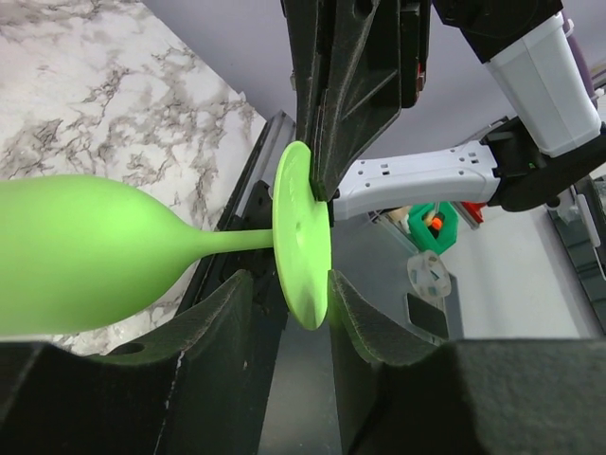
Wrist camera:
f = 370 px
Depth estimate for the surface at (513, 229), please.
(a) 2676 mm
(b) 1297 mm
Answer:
(a)
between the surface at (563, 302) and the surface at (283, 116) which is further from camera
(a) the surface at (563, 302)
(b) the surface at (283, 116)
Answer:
(a)
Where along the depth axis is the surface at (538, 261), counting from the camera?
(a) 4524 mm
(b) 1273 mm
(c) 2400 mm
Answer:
(c)
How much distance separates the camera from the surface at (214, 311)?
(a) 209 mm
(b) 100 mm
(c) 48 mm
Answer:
(b)
